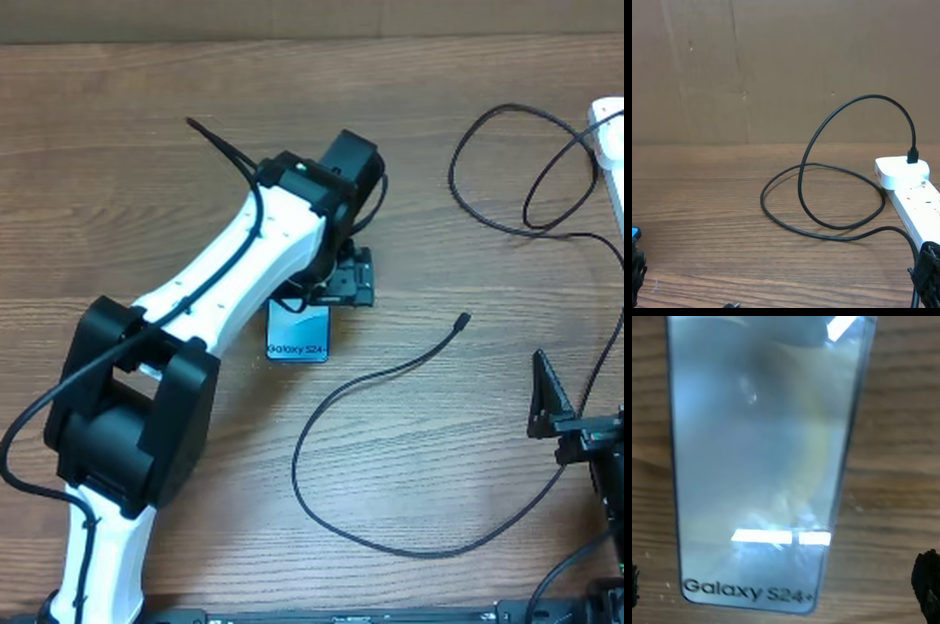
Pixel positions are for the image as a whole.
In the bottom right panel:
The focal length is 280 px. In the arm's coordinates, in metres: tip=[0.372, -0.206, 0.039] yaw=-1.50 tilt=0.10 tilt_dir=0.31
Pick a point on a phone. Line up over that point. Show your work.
Phone: pixel (760, 462)
Going straight down, the gripper lands at: (768, 516)
Error right in the image ≈ -0.003 m
Error up in the image ≈ 0.026 m
Image right, in the arm's axes = (cos(yaw), sin(yaw)) = (cos(-1.50), sin(-1.50)) = (0.071, -0.997)
Image up, in the arm's axes = (-sin(yaw), cos(yaw)) = (0.997, 0.071)
Move = error right * image right + error up * image up = -0.003 * (0.071, -0.997) + 0.026 * (0.997, 0.071) = (0.026, 0.005) m
Goal = tip + move = (0.372, -0.206) + (0.026, 0.005) = (0.398, -0.201) m
Distance to move = sqrt(0.026^2 + 0.005^2) = 0.026 m
Already lined up (within 0.02 m)? 0.026 >= 0.02, so no
